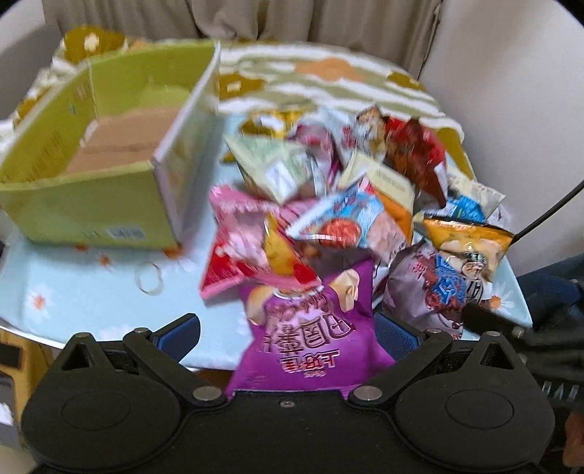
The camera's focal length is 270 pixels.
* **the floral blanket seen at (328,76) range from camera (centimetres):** 83.9
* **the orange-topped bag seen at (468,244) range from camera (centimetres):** 24.1
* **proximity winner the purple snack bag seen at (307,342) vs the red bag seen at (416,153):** purple snack bag
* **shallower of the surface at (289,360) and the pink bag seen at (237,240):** surface at (289,360)
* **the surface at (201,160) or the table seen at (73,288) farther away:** surface at (201,160)
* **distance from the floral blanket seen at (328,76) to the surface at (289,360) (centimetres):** 99.3
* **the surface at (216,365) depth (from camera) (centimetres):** 22.4
